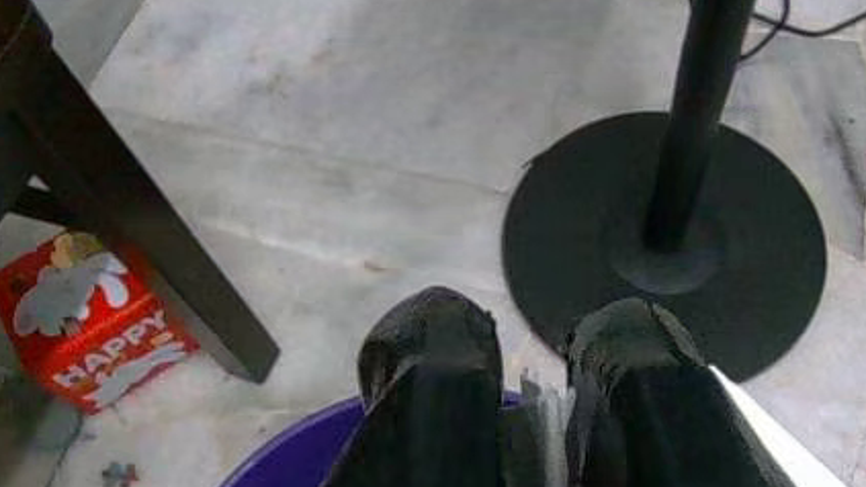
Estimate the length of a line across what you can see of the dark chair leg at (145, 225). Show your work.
Physical size ≈ 4.3 cm
Opposite edges: (115, 248), (171, 206)
Size in pixels = √((171 - 115)² + (248 - 206)²) = 70 px
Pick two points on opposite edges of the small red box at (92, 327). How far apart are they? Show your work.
Physical size ≈ 14.1 cm
Opposite edges: (41, 245), (130, 388)
Size in pixels = √((130 - 41)² + (388 - 245)²) = 168 px
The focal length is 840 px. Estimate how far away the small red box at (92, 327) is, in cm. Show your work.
Distance = focal length × physical size / size in pixels = 840 × 14.1 / 168 = 70.5 cm
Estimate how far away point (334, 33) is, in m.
0.908
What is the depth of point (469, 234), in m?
0.792
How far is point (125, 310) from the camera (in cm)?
65.9
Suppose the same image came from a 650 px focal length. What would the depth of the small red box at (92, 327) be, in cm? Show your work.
Distance = focal length × physical size / size in pixels = 650 × 14.1 / 168 = 54.6 cm
